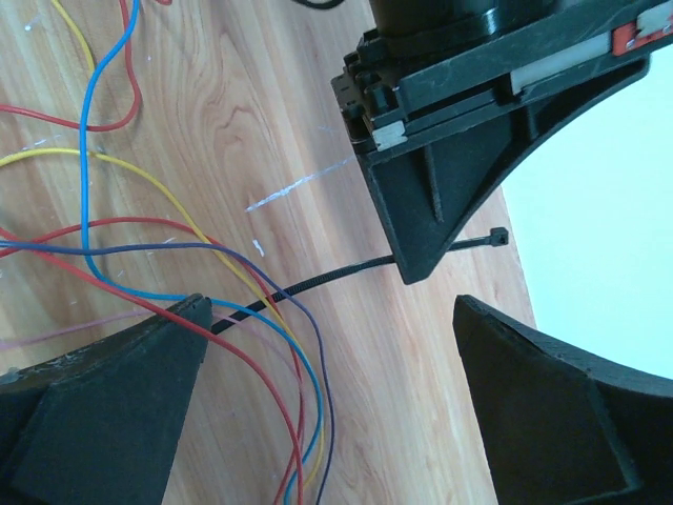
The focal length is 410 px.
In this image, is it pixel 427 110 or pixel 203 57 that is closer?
pixel 427 110

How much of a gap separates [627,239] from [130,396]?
0.481 meters

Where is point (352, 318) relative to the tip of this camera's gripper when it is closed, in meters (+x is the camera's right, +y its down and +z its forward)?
(0.018, 0.022, 0.098)

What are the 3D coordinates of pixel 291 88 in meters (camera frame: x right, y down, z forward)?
(-0.024, -0.093, 0.237)

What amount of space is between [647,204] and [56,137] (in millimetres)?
483

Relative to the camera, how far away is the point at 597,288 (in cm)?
44.9

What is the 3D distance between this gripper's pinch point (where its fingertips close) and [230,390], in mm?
67

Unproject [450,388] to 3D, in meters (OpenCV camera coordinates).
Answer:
(0.092, 0.109, 0.320)

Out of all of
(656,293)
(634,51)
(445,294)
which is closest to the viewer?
(634,51)

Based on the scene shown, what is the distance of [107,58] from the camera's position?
16.0 cm

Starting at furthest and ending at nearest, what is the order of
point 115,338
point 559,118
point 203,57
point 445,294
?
point 445,294, point 203,57, point 559,118, point 115,338

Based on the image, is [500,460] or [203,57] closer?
[500,460]

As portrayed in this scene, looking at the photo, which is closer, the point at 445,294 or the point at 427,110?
the point at 427,110

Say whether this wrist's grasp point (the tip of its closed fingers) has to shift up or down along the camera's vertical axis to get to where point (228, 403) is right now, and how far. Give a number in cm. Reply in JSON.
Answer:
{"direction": "down", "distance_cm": 4.8}

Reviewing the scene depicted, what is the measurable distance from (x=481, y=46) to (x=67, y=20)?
15.1 centimetres

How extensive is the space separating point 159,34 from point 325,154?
0.108 metres

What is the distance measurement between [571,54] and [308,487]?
0.701 ft

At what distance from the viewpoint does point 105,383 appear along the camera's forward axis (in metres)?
0.083

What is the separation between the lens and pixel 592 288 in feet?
1.481

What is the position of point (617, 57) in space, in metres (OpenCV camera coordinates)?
(0.085, -0.058, 0.121)

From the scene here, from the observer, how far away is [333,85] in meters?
0.167

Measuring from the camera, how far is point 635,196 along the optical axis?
1.327ft

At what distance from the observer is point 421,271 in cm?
19.2

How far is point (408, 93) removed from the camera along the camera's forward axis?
116 mm

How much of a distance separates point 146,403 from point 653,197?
0.474 meters

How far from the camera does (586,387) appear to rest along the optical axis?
73 millimetres

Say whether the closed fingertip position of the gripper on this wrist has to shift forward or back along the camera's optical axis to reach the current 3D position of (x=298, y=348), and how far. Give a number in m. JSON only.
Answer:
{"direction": "forward", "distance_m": 0.062}
